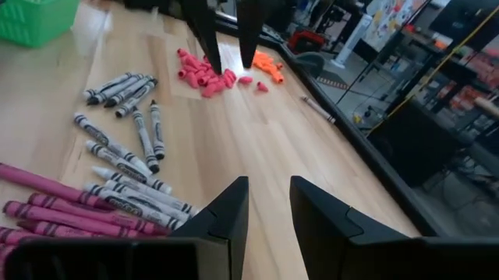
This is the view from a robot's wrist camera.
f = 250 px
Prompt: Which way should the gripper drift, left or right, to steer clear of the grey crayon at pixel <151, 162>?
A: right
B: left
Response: A

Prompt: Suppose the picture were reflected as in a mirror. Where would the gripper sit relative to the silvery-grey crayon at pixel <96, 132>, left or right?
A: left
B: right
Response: A

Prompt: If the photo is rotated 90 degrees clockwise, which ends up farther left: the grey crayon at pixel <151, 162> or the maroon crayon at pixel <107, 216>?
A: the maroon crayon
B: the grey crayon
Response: A

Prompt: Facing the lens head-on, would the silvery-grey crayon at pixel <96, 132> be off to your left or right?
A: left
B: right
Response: B

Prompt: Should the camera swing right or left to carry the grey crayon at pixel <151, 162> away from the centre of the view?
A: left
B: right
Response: B

